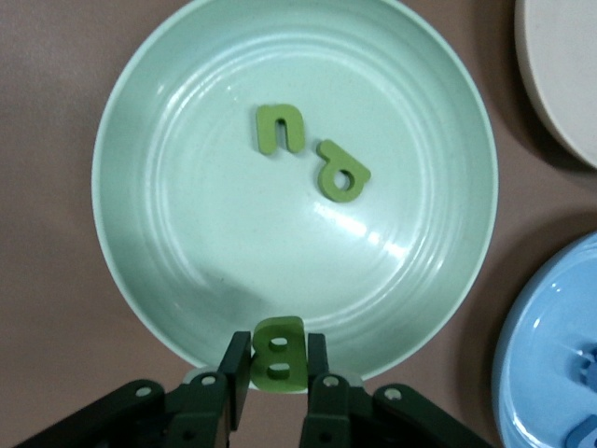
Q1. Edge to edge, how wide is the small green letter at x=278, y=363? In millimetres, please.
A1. Around 20 millimetres, I'd say.

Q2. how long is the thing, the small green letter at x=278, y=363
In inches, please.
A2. It's about 1.2 inches long.

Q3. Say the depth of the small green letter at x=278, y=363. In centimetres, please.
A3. Maybe 14.5 centimetres.

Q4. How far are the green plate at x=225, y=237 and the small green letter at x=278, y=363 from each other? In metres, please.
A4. Close to 0.071 metres.

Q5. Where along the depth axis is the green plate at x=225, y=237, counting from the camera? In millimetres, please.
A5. Approximately 186 millimetres.

